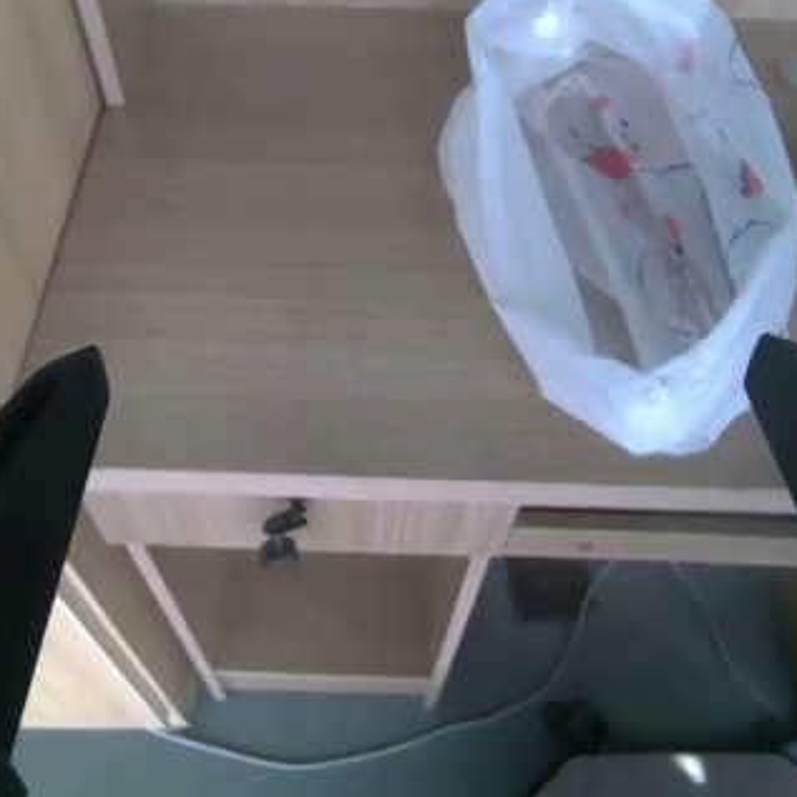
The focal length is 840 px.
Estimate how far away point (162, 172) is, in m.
0.62
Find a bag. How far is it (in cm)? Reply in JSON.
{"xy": [617, 177], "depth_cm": 60.0}
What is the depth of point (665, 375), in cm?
38.6
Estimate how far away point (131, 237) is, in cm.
58.5
